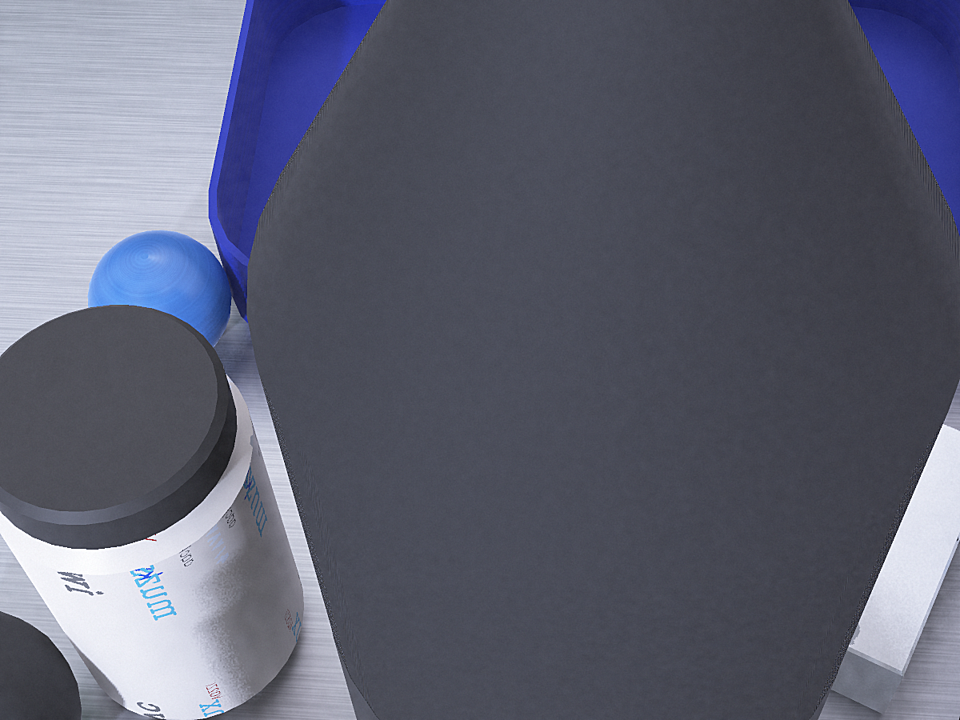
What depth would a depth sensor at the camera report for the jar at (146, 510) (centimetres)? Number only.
30.2
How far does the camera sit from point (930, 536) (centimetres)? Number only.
38.4
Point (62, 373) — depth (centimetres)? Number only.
31.9
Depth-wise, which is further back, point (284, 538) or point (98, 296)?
point (98, 296)
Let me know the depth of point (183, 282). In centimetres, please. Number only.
42.7
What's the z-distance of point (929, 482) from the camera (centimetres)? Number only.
39.3
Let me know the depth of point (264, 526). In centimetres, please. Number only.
34.7
